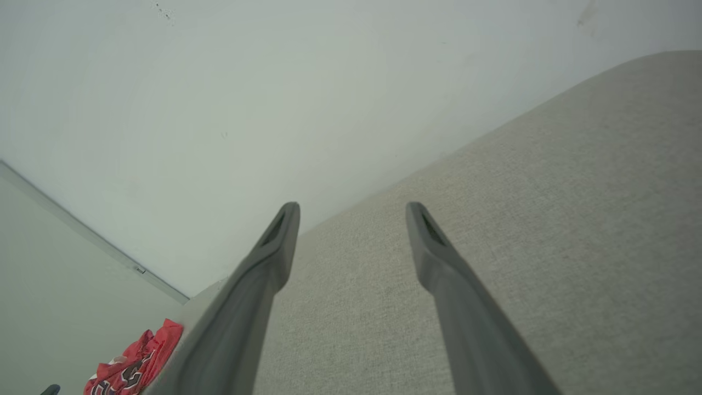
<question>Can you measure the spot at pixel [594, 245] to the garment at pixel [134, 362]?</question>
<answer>700 mm</answer>
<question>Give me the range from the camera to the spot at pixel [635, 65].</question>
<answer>334 mm</answer>
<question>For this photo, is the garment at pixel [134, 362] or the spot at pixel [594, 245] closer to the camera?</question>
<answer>The spot at pixel [594, 245]</answer>
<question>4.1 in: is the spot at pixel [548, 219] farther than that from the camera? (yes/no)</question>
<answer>Yes</answer>
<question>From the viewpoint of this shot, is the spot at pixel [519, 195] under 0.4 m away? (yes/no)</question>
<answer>Yes</answer>
